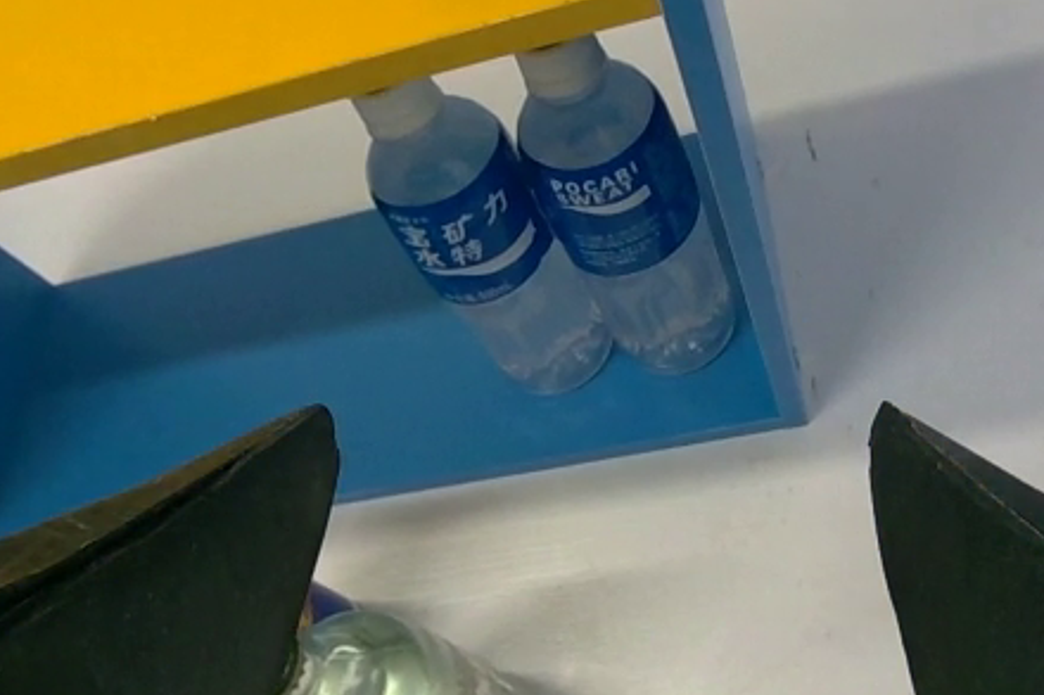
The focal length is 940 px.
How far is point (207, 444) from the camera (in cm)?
54.3
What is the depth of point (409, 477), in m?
0.495
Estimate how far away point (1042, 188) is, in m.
0.497
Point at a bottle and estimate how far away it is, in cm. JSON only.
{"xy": [452, 193], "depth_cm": 36.6}
